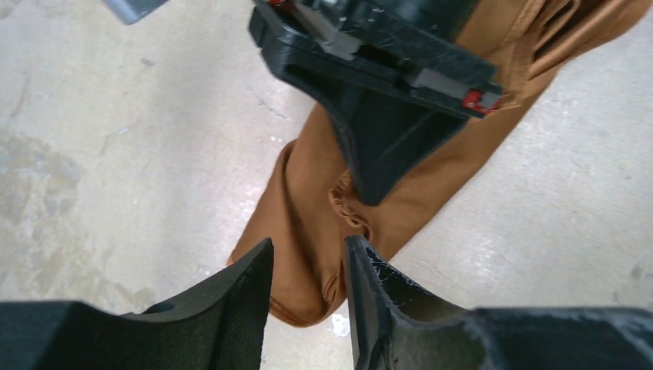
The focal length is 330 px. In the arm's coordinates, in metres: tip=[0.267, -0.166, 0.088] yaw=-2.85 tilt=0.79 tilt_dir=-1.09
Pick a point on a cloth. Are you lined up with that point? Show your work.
Cloth: at (296, 203)
Going straight down, the gripper lands at: (337, 222)
Error right in the picture ≈ -0.027 m
Error up in the picture ≈ 0.011 m
Picture right, in the arm's axes = (cos(yaw), sin(yaw)) = (cos(-2.85), sin(-2.85)) = (-0.958, -0.287)
Picture up, in the arm's axes = (-sin(yaw), cos(yaw)) = (0.287, -0.958)
Move = error right × picture right + error up × picture up = -0.027 × (-0.958, -0.287) + 0.011 × (0.287, -0.958) = (0.029, -0.003) m
Goal = tip + move = (0.267, -0.166) + (0.029, -0.003) = (0.296, -0.169) m
Distance to move = √(0.029² + (-0.003)²) = 0.029 m
Lined up (within 0.02 m)? 0.029 ≥ 0.02, so no
